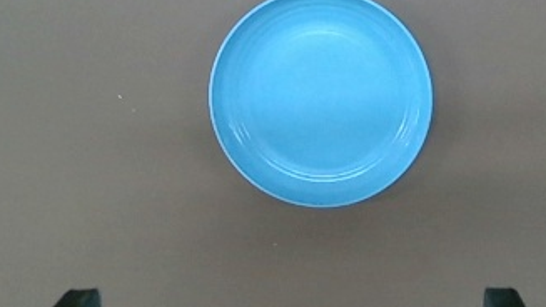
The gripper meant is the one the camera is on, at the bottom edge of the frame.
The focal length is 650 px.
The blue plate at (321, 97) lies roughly 42.8 centimeters from the fingertips.
